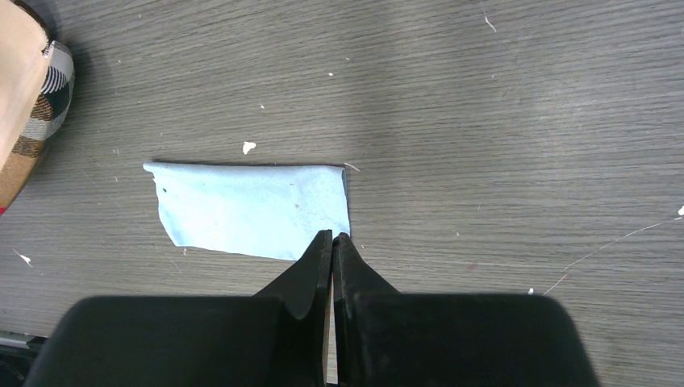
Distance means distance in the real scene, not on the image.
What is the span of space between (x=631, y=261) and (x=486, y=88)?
0.378 feet

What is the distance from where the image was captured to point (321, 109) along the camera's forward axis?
7.48 inches

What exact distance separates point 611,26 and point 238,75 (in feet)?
0.582

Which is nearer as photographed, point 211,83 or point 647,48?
point 647,48

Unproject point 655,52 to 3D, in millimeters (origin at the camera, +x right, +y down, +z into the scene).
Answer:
(130, -60, 141)

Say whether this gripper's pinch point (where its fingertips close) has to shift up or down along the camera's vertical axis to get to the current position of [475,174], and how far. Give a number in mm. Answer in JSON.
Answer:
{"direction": "up", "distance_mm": 30}

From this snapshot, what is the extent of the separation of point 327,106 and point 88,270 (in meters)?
0.270

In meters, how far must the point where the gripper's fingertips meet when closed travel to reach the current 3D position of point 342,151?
0.064

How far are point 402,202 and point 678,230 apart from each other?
0.130m

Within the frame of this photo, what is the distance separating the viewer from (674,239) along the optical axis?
16.5cm

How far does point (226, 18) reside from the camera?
185mm

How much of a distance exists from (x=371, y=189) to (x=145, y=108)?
154 mm

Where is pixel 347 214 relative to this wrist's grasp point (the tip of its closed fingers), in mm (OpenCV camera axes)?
(9, -8, 59)

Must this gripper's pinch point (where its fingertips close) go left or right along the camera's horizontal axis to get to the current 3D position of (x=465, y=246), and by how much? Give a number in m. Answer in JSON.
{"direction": "right", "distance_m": 0.075}

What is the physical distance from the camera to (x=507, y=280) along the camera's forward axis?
0.197 metres

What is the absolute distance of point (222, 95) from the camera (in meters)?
0.203

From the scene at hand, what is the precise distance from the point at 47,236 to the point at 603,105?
0.410m

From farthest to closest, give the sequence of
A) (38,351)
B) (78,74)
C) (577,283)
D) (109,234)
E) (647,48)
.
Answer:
1. (38,351)
2. (109,234)
3. (78,74)
4. (577,283)
5. (647,48)

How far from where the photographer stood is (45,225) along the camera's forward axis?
29.8cm

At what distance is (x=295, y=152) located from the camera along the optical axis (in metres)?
0.204

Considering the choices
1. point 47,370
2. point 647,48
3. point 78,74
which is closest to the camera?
point 47,370

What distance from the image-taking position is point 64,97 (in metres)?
0.211

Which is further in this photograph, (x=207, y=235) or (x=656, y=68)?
(x=207, y=235)

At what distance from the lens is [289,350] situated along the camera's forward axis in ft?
0.155

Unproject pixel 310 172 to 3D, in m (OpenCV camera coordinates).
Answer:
(-0.016, -0.015, 0.204)

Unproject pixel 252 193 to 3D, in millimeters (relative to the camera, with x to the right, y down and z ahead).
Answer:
(-54, -3, 221)

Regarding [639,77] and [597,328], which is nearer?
[639,77]
